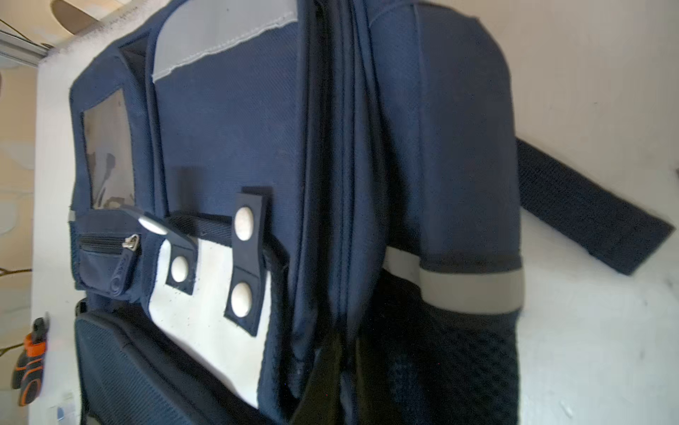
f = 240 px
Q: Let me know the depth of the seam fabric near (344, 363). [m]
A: The range from the camera to the seam fabric near (344, 363) is 0.083 metres.
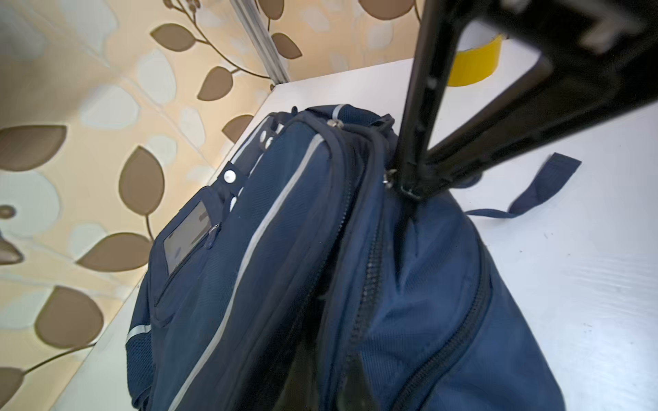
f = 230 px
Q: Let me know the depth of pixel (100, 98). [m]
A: The range from the camera to pixel (100, 98) is 0.362 metres.
